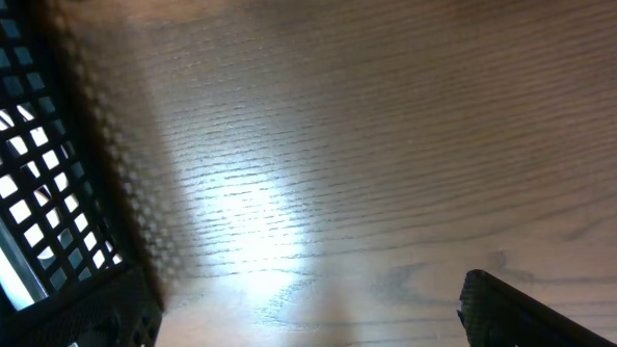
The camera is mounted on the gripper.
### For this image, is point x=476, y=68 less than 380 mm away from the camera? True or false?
True.

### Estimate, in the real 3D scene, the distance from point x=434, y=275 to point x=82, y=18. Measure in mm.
Estimated: 273 mm.

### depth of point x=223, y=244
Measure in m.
Around 0.232 m.

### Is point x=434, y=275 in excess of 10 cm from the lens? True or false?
True.

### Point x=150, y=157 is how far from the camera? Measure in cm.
I'd estimate 20.6 cm.

